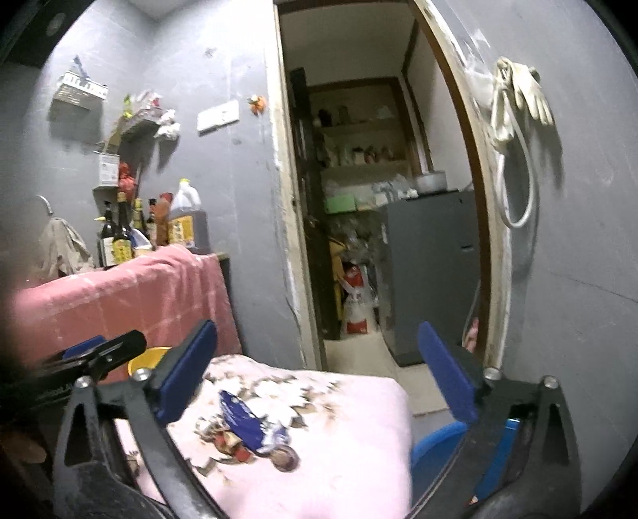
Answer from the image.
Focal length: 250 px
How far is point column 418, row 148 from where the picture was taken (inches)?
Roughly 68 inches
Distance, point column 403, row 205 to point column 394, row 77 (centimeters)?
Roughly 156 centimeters
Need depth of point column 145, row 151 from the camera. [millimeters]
Roughly 817 millimeters
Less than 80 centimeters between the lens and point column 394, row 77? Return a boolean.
False
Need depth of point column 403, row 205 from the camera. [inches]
Roughly 41 inches
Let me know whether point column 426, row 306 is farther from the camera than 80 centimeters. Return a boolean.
True
